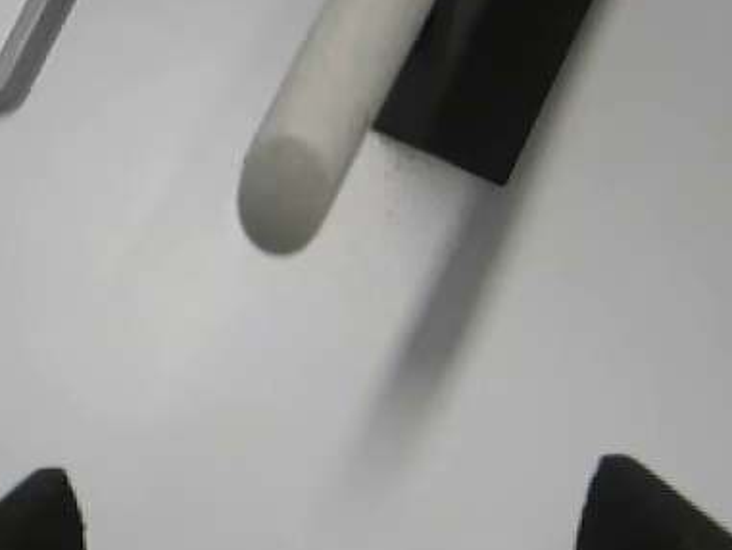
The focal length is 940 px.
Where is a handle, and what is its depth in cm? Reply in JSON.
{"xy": [352, 52], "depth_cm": 17.5}
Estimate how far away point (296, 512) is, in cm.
31.1
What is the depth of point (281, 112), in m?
0.173
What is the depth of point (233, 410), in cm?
31.5
